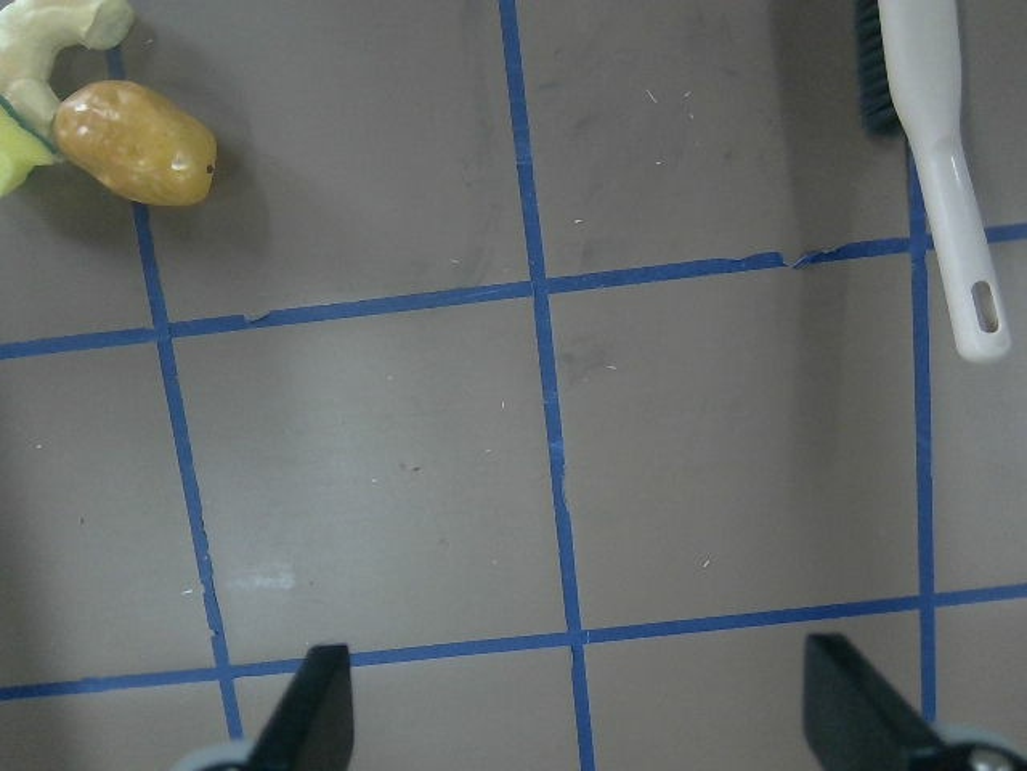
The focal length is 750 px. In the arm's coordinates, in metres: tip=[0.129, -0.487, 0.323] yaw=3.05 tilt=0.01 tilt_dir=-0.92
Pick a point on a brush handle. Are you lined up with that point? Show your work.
Brush handle: pixel (918, 28)
Spot straight below the gripper: (544, 430)
Gap right in the image ≈ 0.201 m
Gap up in the image ≈ 0.222 m
Image right, in the arm's axes = (cos(yaw), sin(yaw)) = (cos(3.05), sin(3.05)) = (-0.996, 0.091)
Image up, in the arm's axes = (-sin(yaw), cos(yaw)) = (-0.091, -0.996)
Move = gap right · image right + gap up · image up = 0.201 · (-0.996, 0.091) + 0.222 · (-0.091, -0.996) = (-0.220, -0.203) m
Target = tip + move = (0.129, -0.487) + (-0.220, -0.203) = (-0.091, -0.690) m
Length of the move = √((-0.220)² + (-0.203)²) = 0.299 m
Lined up (within 0.02 m)? 0.299 ≥ 0.02, so no
